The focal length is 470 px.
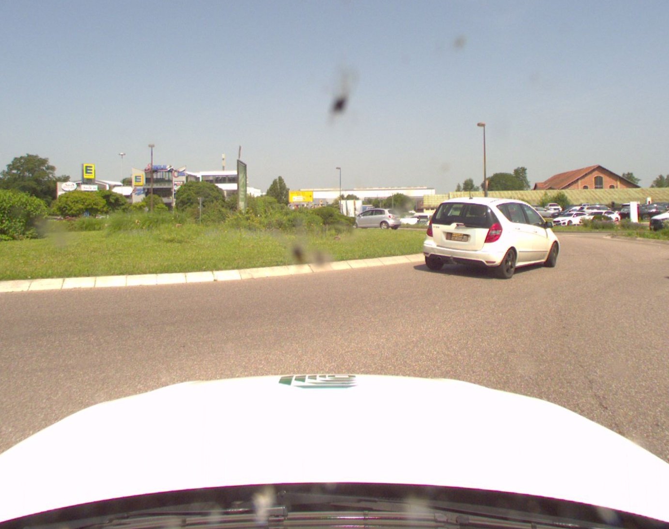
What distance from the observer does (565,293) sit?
7955mm

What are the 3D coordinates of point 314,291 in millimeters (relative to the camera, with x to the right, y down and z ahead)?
(-359, 407, 7702)

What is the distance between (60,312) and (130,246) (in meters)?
6.25

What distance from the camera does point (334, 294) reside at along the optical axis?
296 inches

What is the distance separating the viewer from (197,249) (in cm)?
1167

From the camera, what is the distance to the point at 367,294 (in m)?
7.50

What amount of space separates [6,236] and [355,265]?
1178 cm

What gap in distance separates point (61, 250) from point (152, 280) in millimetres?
4660

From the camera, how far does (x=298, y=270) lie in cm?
973

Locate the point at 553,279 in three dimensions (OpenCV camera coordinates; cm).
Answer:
(411, 24, 928)

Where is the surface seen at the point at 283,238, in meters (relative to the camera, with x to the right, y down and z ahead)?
(-1.66, -0.86, 14.80)

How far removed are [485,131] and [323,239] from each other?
2593 centimetres

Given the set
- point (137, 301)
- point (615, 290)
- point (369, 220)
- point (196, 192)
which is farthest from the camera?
point (196, 192)

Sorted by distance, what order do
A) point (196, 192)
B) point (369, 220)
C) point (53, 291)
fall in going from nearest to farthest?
point (53, 291), point (369, 220), point (196, 192)

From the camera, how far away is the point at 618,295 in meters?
7.99

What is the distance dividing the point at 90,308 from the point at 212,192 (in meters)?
51.4

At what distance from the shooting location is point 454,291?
7966 mm

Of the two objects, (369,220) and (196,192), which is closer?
(369,220)

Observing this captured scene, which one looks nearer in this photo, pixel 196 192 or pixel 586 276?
pixel 586 276

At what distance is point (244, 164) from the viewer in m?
22.9

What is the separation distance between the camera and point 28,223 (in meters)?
15.5

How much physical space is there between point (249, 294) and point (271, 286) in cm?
72
